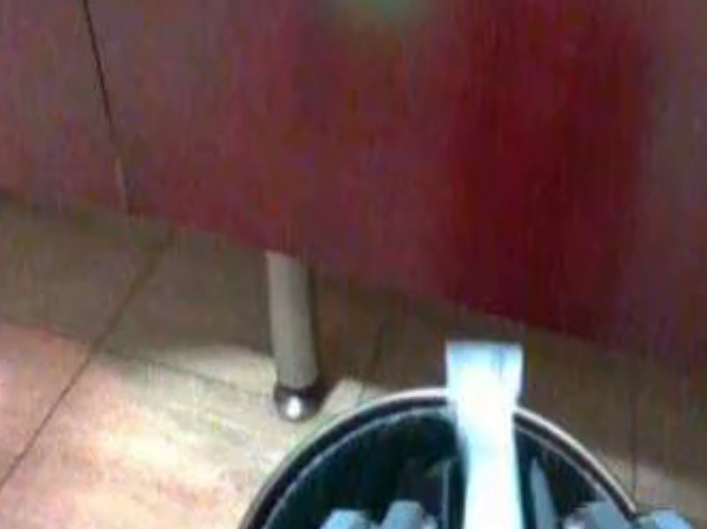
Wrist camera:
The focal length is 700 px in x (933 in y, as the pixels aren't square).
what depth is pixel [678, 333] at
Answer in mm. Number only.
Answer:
487
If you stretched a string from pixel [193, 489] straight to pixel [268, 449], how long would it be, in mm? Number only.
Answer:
75
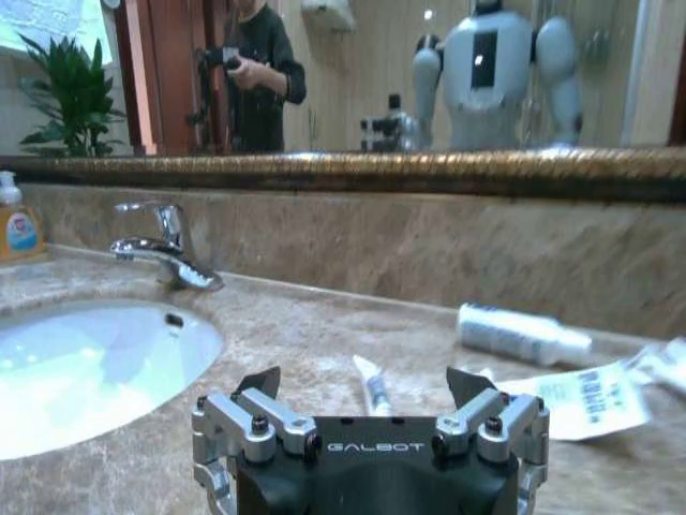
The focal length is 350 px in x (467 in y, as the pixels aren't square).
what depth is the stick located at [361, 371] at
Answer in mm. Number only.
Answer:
358
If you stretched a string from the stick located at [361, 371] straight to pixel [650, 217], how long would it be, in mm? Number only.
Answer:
374
